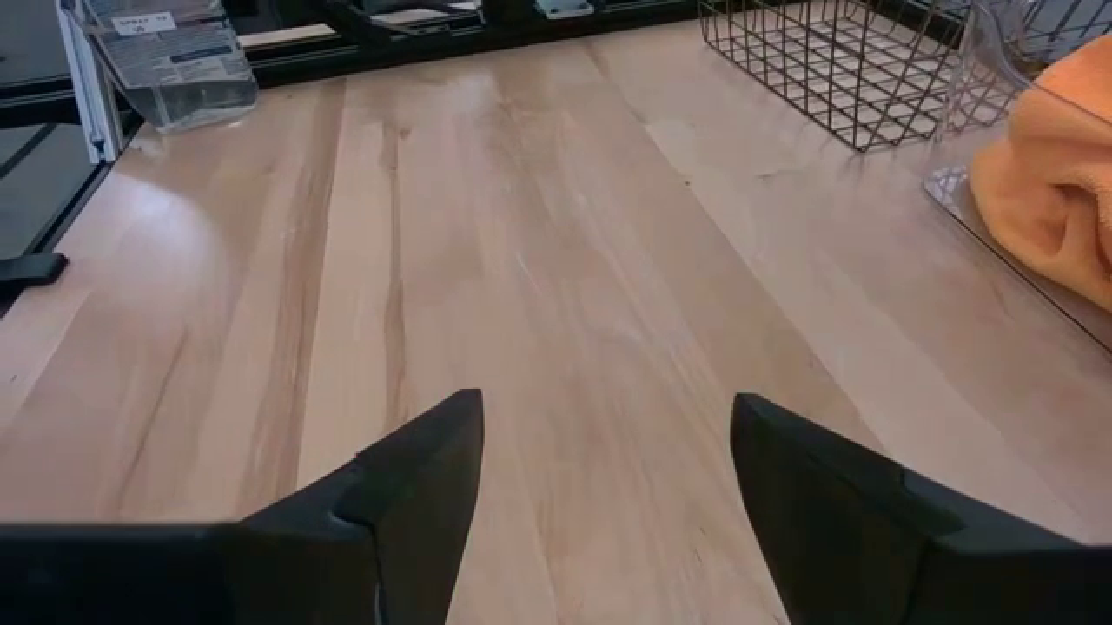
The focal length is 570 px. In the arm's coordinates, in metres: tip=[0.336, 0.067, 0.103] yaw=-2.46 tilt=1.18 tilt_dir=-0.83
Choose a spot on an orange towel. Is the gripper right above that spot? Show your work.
Orange towel: pixel (1039, 174)
Going straight down, the gripper lands at: (638, 620)
Error right in the image ≈ 0.217 m
Error up in the image ≈ 0.183 m
Image right, in the arm's axes = (cos(yaw), sin(yaw)) = (cos(-2.46), sin(-2.46)) = (-0.777, -0.630)
Image up, in the arm's axes = (-sin(yaw), cos(yaw)) = (0.630, -0.777)
Move = error right · image right + error up · image up = 0.217 · (-0.777, -0.630) + 0.183 · (0.630, -0.777) = (-0.053, -0.279) m
New position = tip + move = (0.336, 0.067) + (-0.053, -0.279) = (0.283, -0.212) m
Distance to move = √((-0.053)² + (-0.279)²) = 0.284 m
Lined up (within 0.02 m)? 0.284 ≥ 0.02, so no
